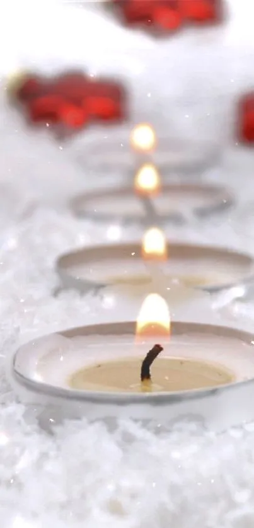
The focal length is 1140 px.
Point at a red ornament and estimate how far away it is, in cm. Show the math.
Pixel: (71, 100)
Edge pixels: (17, 97), (124, 103)
Size in the image = √((124 − 17)² + (103 − 97)²) = 107 px
Physical size ≈ 3.1 cm
Distance from the camera = focal length × physical size / size in the image = 1140 × 3.1 / 107 = 33.0 cm
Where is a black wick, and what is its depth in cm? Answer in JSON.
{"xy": [149, 361], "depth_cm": 15.1}
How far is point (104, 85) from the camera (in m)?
0.331
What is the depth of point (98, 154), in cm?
30.7
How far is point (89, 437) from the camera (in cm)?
13.8
